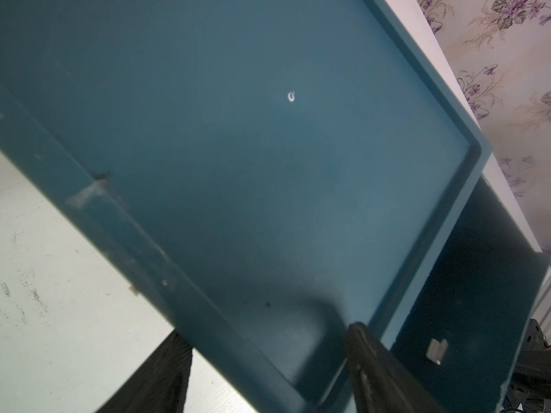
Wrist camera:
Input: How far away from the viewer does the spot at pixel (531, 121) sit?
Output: It's about 53.8cm away.
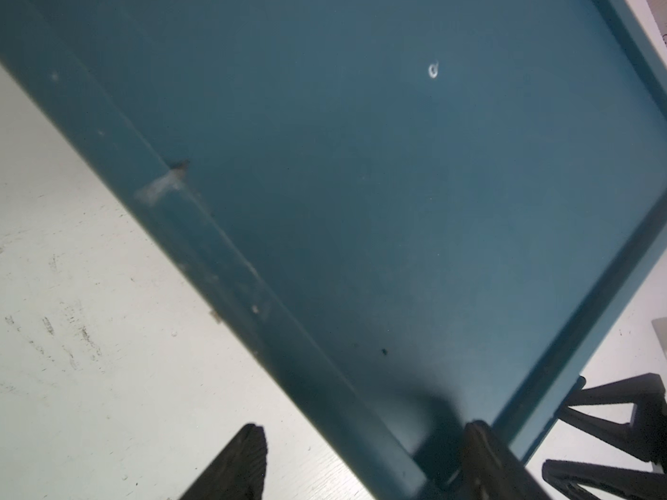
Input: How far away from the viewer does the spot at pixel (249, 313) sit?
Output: It's about 8.5cm away.
